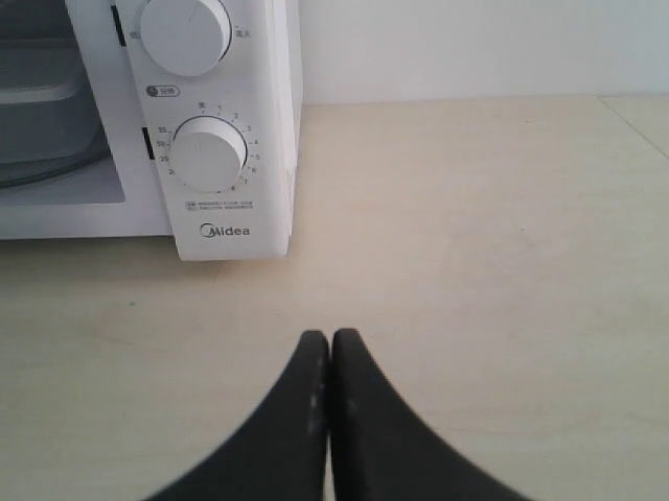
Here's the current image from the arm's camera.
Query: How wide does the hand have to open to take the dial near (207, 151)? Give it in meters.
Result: Roughly 0.044 m.
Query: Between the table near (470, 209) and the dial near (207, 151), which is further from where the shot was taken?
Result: The table, it's more distant.
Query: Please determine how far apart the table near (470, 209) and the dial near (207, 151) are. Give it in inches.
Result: Approximately 10.0 in.
